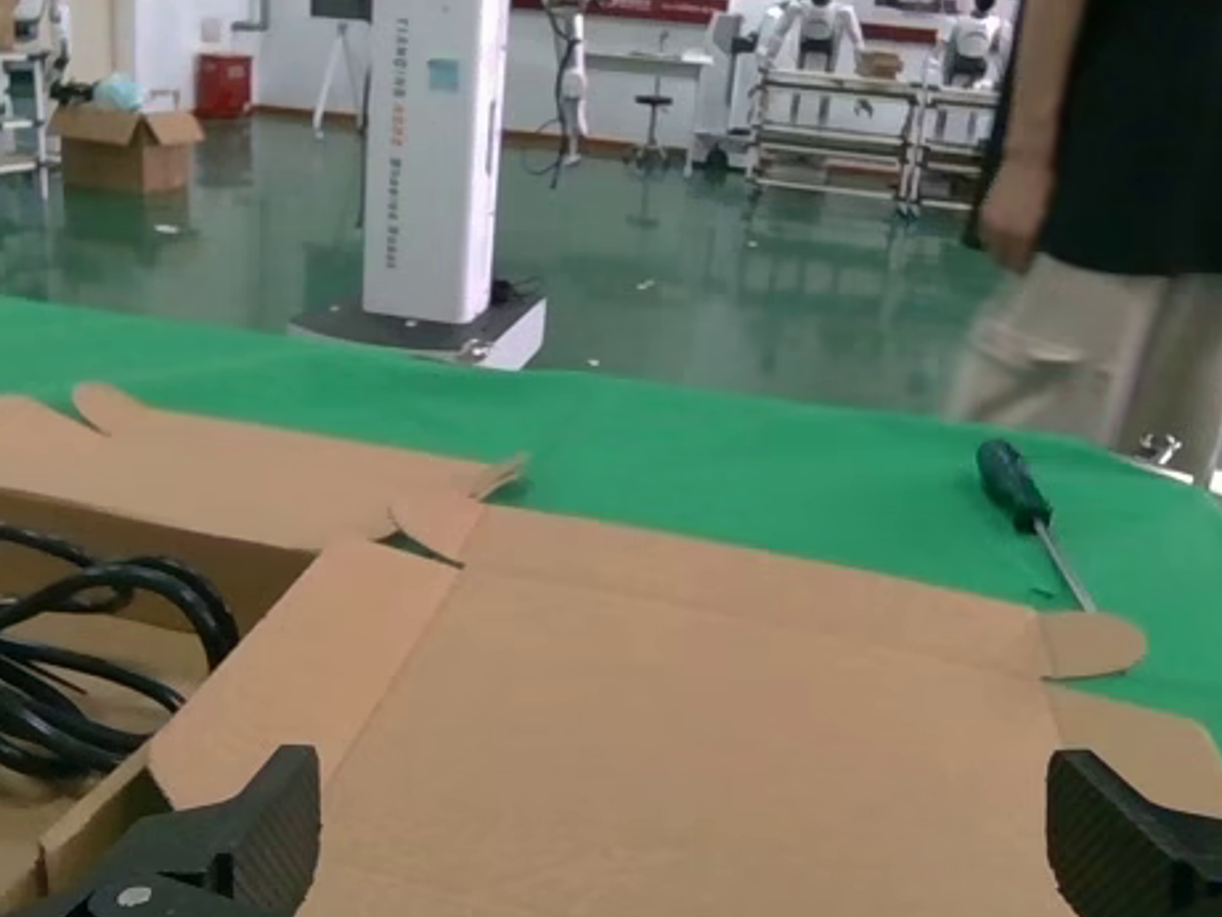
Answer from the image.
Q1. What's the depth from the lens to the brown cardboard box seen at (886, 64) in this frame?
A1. around 6187 mm

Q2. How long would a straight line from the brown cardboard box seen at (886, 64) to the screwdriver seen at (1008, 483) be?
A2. around 6002 mm

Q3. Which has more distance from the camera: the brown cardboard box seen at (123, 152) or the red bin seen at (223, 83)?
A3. the red bin

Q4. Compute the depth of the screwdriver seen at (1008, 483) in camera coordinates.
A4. around 627 mm

